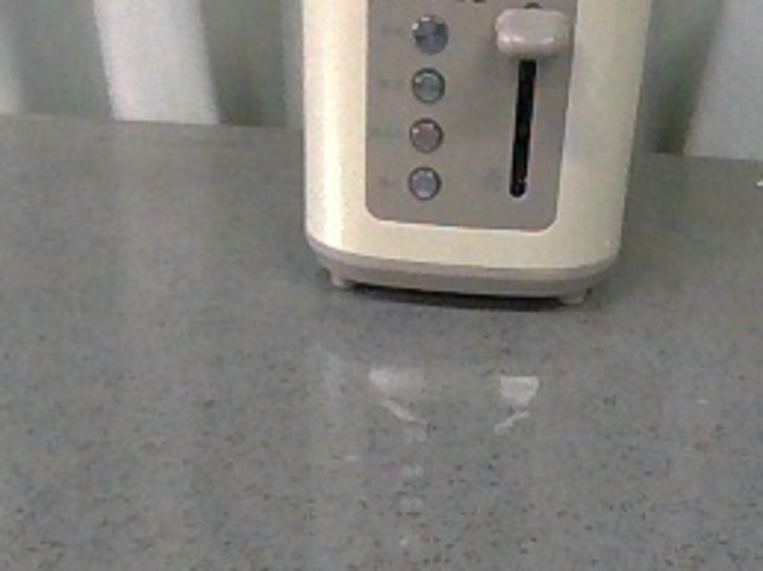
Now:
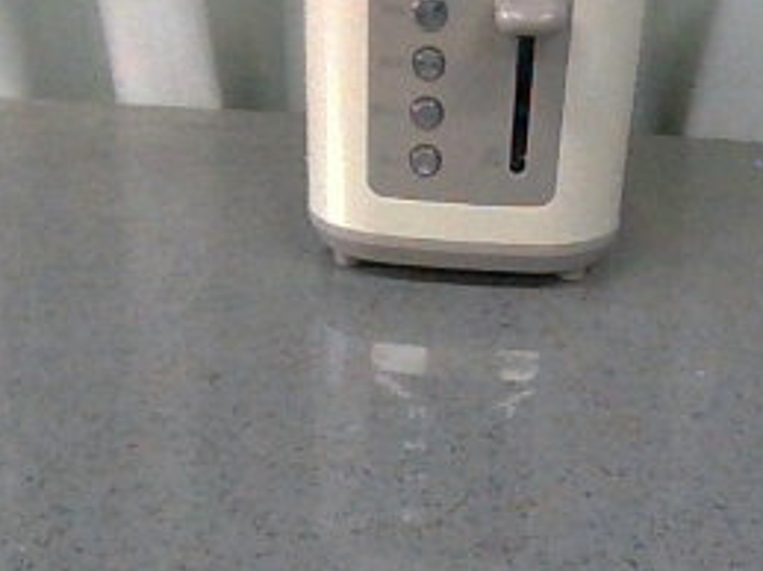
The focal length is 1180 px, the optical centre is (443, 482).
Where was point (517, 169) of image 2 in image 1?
[517, 192]
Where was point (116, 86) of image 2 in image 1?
[112, 102]
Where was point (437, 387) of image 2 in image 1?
[435, 415]
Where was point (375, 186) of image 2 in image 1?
[373, 209]
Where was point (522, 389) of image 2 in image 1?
[522, 418]
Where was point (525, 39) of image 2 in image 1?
[526, 63]
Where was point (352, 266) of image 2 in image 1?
[349, 289]
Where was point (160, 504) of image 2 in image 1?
[152, 538]
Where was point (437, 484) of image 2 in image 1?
[435, 517]
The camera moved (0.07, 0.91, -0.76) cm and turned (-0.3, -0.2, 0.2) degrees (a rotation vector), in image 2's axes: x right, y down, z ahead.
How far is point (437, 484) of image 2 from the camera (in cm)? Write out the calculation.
In image 1: (435, 517)
Lens distortion: small
With the camera's turn undone = (435, 517) rotated by (0.3, 0.2, -0.2) degrees = (439, 511)
Parallax in y = 511 - 484 = 27 px
Pixels from centre = 511 - 482 = 29 px
Depth = (focal length * move down - pixels from centre * move ahead) / parallax = (1180 * 0.91 - 29 * (-0.76)) / 27 = (1073.8 - (-22.04)) / 27 = 1095.84 / 27 = 40.6 cm
